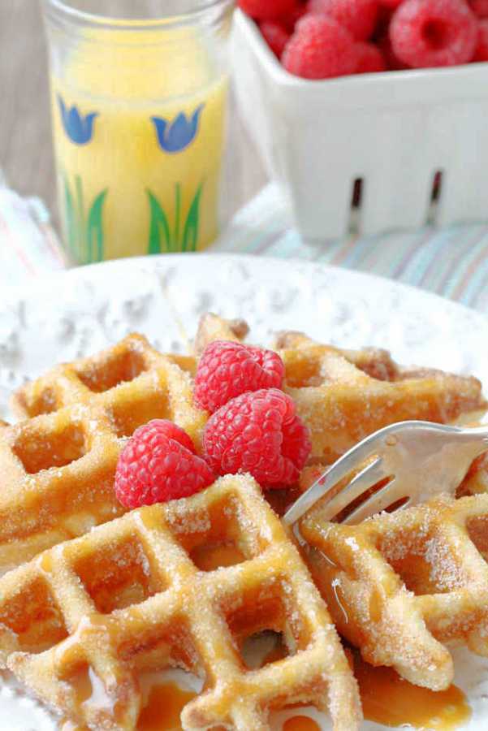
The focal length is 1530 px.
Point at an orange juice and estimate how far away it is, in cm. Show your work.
Pixel: (139, 144)
Opposite edges: (132, 254), (145, 32)
Span in the image = sqrt((145 - 132)**2 + (254 - 32)**2) = 222 px
Real span ~ 6.5 cm
Distance from the camera = focal length * real span / span in the image = 1530 * 6.5 / 222 = 44.8 cm
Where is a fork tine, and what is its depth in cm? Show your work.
Pixel: (323, 484)
Opposite edges: (284, 521), (361, 447)
Span in the image = sqrt((361 - 284)**2 + (521 - 447)**2) = 107 px
Real span ~ 2.3 cm
Distance from the camera = focal length * real span / span in the image = 1530 * 2.3 / 107 = 32.9 cm
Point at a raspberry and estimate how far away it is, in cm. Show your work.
Pixel: (258, 438)
Opposite edges: (205, 428), (310, 448)
Span in the image = sqrt((310 - 205)**2 + (448 - 428)**2) = 107 px
Real span ~ 2.3 cm
Distance from the camera = focal length * real span / span in the image = 1530 * 2.3 / 107 = 32.9 cm
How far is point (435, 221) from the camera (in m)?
0.485
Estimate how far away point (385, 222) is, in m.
0.479
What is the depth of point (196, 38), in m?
0.427
